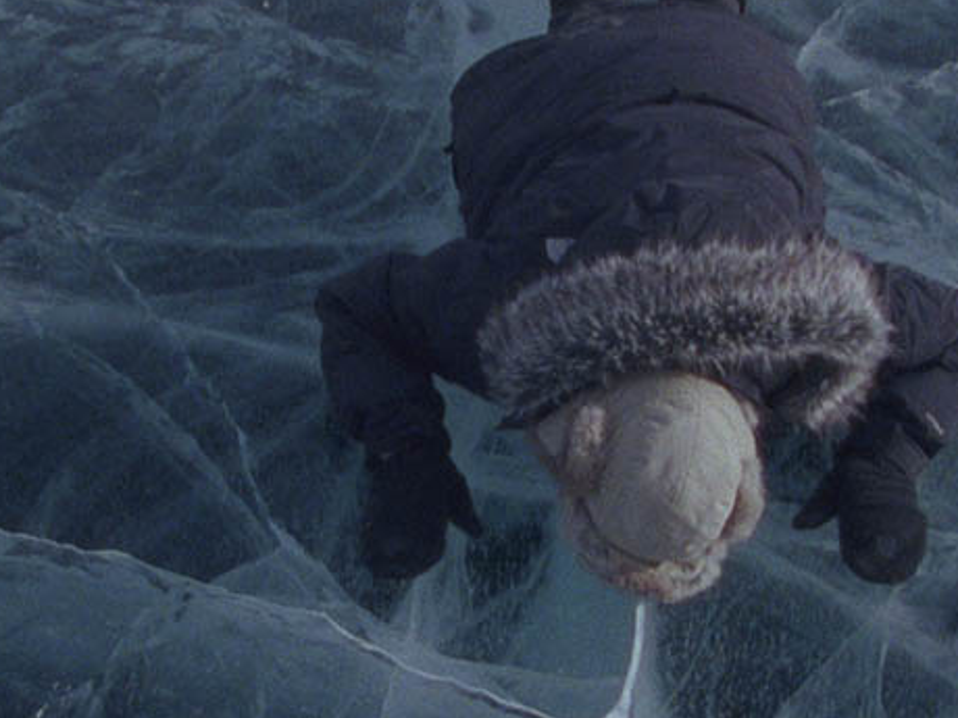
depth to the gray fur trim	6.3 ft
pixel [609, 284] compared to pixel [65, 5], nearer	Pixel [609, 284]
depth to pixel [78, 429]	7.8 ft
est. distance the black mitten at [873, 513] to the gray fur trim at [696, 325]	1.3 ft
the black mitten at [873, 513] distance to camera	7.0 ft
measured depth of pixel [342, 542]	7.4 ft
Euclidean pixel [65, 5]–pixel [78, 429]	3.2 ft
